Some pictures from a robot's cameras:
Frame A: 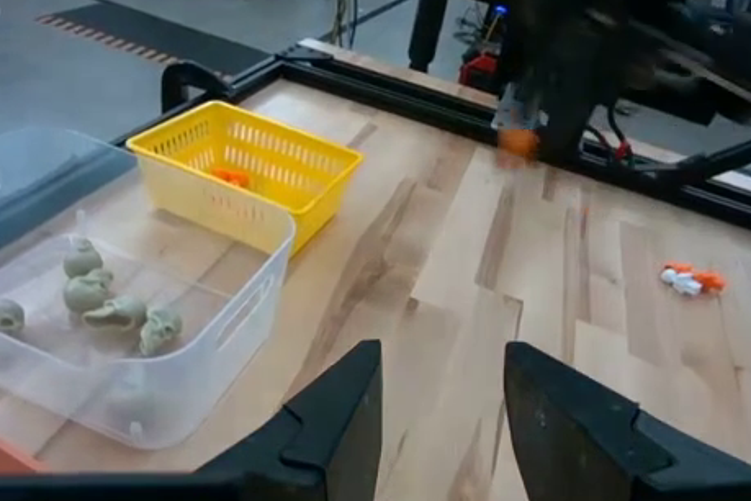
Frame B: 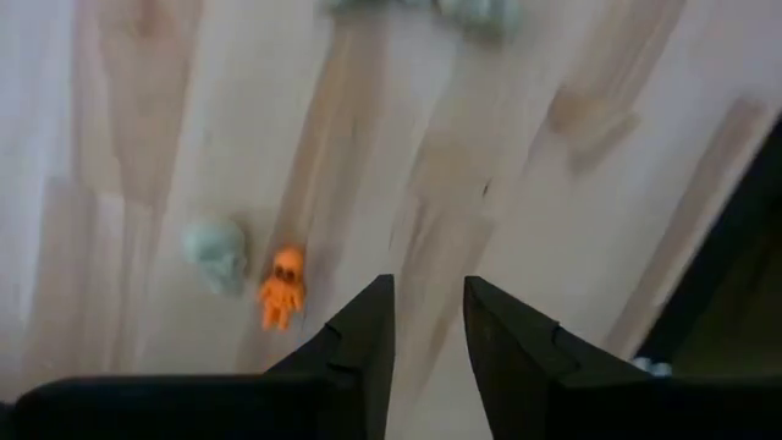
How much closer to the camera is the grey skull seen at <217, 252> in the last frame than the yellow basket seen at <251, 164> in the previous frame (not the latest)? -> 12.9 inches.
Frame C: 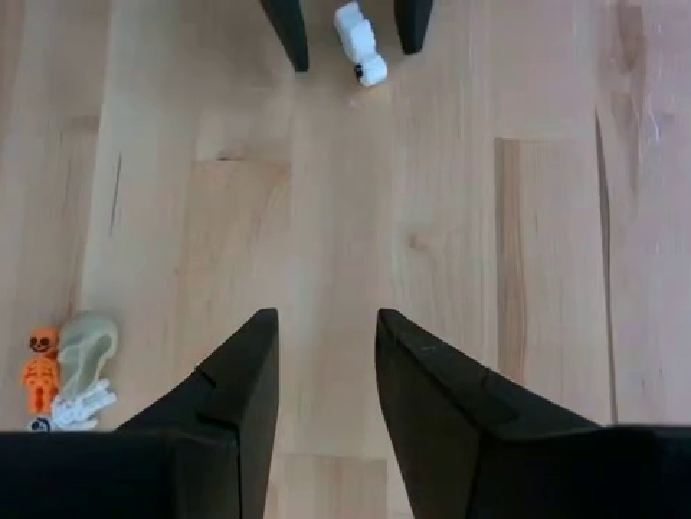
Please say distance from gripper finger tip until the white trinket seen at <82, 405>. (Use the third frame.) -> 4.9 inches.
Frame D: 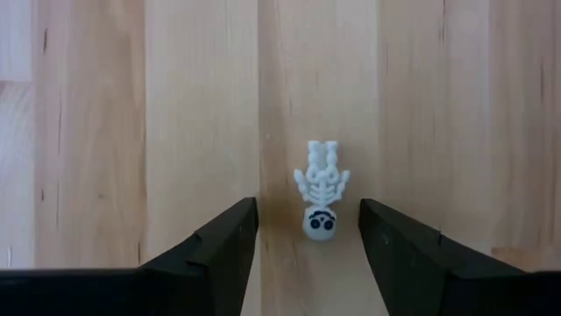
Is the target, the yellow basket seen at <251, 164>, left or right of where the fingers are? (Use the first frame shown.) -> Left.
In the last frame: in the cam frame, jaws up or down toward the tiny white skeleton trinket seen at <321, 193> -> Up.
